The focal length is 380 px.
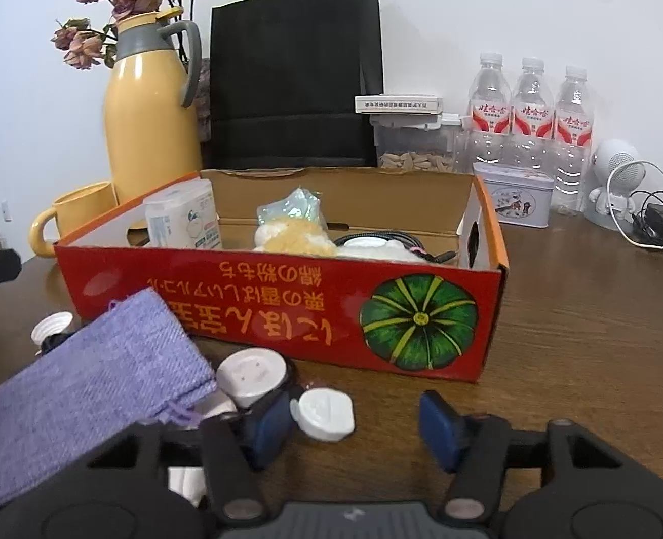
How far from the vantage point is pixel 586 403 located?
167 millimetres

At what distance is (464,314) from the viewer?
0.174 metres

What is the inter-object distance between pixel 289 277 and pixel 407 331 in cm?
6.7

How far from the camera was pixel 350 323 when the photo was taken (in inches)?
7.71

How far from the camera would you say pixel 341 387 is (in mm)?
199

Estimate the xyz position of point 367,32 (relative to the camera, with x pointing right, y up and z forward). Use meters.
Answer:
(0.044, 0.332, 0.447)

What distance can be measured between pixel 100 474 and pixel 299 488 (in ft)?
0.355

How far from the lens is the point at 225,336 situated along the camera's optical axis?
232 mm

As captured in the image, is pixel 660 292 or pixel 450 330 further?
pixel 660 292

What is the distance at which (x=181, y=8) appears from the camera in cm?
39.2

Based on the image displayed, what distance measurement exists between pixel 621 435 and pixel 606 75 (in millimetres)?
539

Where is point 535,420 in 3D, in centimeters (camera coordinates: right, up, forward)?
(10.6, -7.7, 16.3)

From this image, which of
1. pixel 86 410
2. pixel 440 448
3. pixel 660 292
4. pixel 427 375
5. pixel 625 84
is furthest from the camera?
pixel 625 84

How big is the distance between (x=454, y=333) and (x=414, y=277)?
3.7 centimetres

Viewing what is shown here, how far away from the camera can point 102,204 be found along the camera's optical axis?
17.40 inches

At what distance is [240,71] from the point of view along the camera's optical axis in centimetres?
50.9

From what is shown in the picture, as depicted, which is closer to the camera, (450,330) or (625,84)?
(450,330)

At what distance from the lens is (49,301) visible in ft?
1.057

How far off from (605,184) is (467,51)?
11.19 inches

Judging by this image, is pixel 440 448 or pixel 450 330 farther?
pixel 450 330

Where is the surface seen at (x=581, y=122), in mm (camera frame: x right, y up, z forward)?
(342, 217, 414)

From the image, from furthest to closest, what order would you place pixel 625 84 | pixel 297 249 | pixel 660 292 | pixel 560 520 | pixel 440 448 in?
pixel 625 84
pixel 660 292
pixel 297 249
pixel 440 448
pixel 560 520

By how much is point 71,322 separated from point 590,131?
63.9 cm
